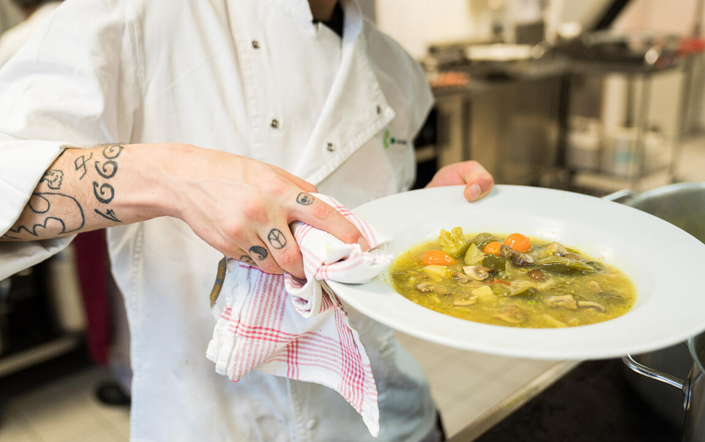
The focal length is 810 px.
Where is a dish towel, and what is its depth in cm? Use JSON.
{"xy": [299, 317], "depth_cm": 56.0}
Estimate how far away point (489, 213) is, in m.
0.62
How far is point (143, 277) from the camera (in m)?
0.68
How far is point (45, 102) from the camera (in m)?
0.58
